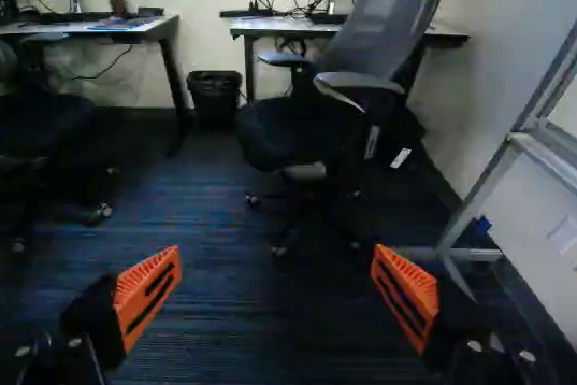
<question>Not the length, the width: how wide is the bin at (214,89)?
(A) 1.8 ft (B) 1.1 ft</question>
<answer>B</answer>
<question>The bin at (214,89) — depth?
(A) 3.2 ft (B) 11.4 ft (C) 1.7 ft (D) 6.0 ft</question>
<answer>D</answer>
